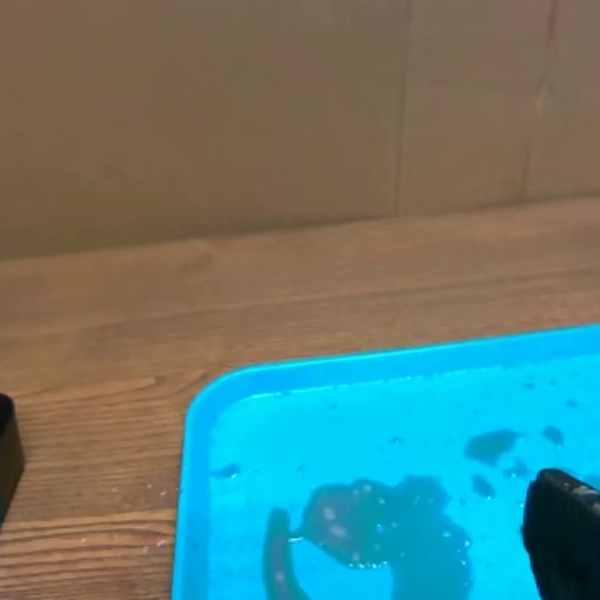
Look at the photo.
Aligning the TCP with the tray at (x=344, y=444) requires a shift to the right.
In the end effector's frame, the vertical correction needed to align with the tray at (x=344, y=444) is 14.5 centimeters down.
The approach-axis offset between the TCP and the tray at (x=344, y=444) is 18.1 centimeters.
